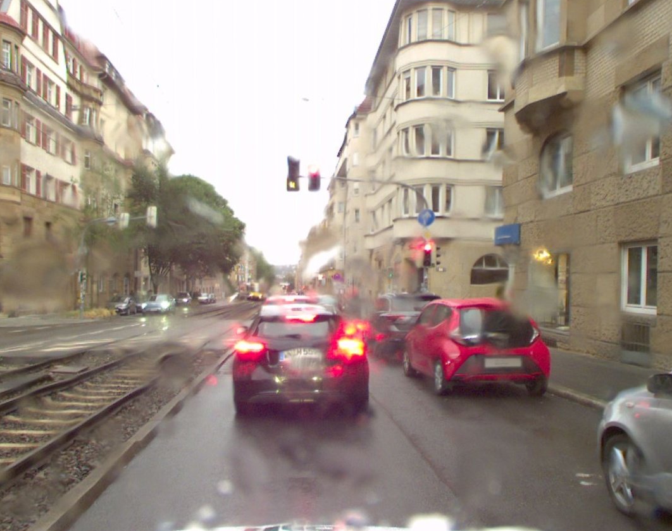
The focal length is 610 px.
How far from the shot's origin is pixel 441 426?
29.7 ft

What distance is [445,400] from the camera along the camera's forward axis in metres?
9.05

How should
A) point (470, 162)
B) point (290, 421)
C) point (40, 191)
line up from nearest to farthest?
point (290, 421)
point (470, 162)
point (40, 191)

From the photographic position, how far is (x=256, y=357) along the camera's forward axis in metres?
7.61

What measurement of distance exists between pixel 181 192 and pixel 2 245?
24.2 m

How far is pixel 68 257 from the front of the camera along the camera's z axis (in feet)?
143

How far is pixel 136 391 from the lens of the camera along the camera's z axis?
9.41 m

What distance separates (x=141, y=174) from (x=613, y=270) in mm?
48887

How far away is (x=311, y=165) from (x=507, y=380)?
14083mm

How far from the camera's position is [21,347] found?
16082mm

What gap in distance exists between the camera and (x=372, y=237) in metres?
48.8

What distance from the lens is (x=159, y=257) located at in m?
56.6

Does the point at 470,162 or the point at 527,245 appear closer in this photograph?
the point at 527,245

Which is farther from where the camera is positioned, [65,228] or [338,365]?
[65,228]

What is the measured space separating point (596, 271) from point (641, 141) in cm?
279

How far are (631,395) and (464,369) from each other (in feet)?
16.1

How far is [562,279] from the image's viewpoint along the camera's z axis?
63.7 ft

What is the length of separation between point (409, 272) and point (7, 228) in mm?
23350

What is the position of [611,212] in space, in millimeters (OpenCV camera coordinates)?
(5682, -1068, 13492)

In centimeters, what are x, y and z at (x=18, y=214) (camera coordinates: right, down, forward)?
(-1864, -292, 3446)

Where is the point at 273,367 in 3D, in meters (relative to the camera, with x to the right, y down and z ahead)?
(-0.82, 1.27, 7.60)

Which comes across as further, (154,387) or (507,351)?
(154,387)

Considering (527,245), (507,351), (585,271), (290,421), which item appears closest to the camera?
(290,421)
